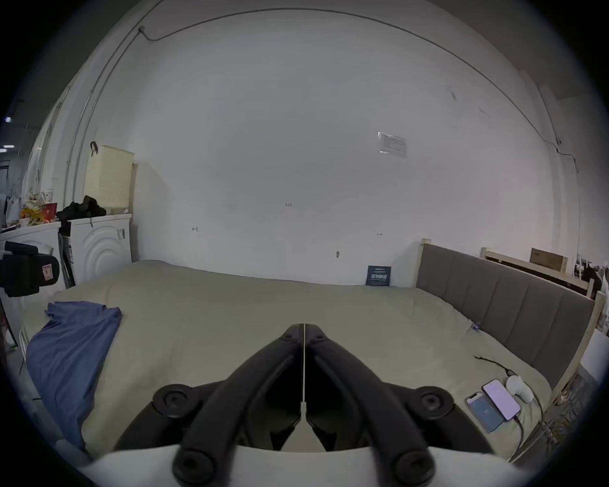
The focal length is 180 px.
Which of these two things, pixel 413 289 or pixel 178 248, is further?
pixel 178 248

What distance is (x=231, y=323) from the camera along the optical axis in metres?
0.583

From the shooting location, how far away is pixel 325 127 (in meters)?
1.050

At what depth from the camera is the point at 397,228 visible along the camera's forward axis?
1.146m

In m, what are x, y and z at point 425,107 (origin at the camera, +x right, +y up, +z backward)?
(0.974, 1.105, -1.001)

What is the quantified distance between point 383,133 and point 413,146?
245 mm

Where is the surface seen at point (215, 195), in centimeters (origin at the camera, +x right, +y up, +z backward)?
(-59.4, 31.7, -110.8)

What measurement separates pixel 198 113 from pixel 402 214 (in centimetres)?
166.1

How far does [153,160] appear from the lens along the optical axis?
3.452 feet

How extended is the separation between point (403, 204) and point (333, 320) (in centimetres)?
91.2

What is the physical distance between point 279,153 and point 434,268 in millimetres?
1201

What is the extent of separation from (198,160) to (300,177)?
29.07 inches

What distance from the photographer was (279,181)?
3.617 feet

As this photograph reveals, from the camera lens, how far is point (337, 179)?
1102 mm

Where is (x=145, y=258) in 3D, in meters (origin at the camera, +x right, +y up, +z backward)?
(-1.332, -0.124, -1.164)

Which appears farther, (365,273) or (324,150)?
(365,273)

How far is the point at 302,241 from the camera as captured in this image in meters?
1.155

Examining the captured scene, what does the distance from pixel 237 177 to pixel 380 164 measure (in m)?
0.942

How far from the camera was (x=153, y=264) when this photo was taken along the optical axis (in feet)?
3.375

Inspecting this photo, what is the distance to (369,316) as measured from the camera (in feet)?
2.346
